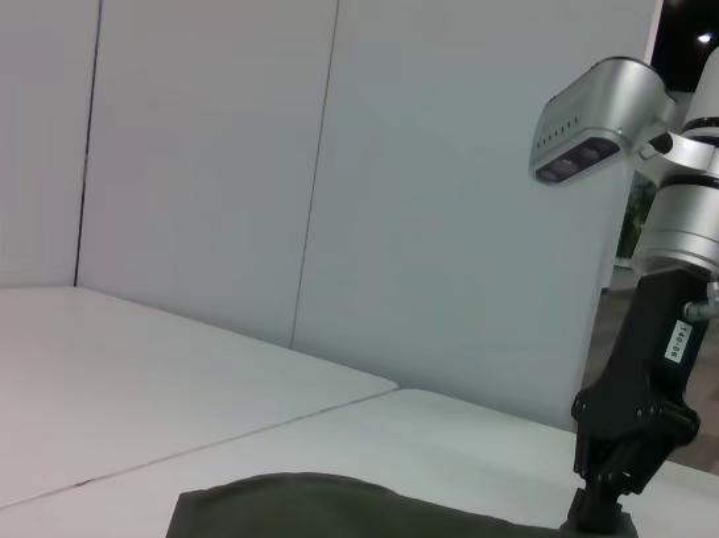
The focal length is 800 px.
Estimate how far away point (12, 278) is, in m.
1.158
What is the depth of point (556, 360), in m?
0.933
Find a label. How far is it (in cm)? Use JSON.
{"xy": [681, 335], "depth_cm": 48.6}
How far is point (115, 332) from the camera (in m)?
1.012
